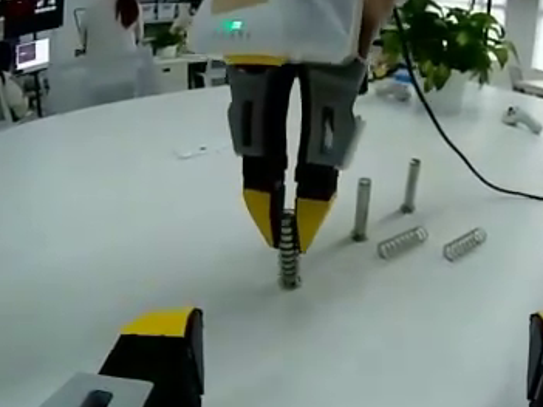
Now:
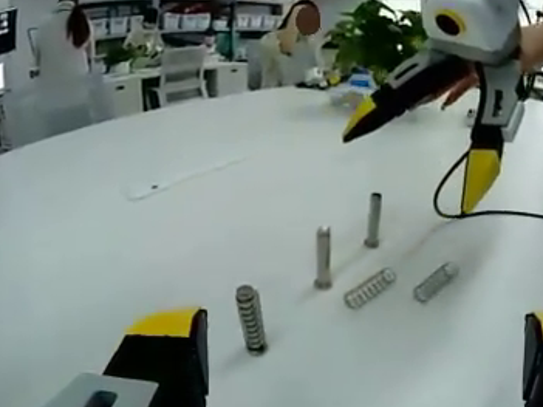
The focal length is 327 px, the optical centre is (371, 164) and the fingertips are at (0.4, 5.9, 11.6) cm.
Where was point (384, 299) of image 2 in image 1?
[415, 253]
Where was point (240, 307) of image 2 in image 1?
[281, 240]
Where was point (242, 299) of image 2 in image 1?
[283, 232]
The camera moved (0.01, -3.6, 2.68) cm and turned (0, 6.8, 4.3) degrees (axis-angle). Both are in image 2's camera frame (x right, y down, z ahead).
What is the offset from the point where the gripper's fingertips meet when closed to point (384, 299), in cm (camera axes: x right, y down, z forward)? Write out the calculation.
Same point in image 1: (415, 253)
Lens distortion: too large to triangulate
Depth ≈ 26.1 cm
Right of the camera ≈ 1.1 cm
Down from the camera ≈ 11.4 cm
Offset = (right, down, depth) - fingertips = (1.1, 11.4, 26.1) - (0.4, 5.9, 11.6) = (0.7, 5.5, 14.5) cm
Between the fingers? no
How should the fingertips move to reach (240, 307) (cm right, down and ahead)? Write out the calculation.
Same point in image 1: (281, 240)
Lens distortion: too large to triangulate
Depth ≈ 17.5 cm
Right of the camera ≈ -8.0 cm
Down from the camera ≈ 8.7 cm
Offset = (right, down, depth) - fingertips = (-8.0, 8.7, 17.5) - (0.4, 5.9, 11.6) = (-8.4, 2.8, 5.9) cm
Between the fingers? no
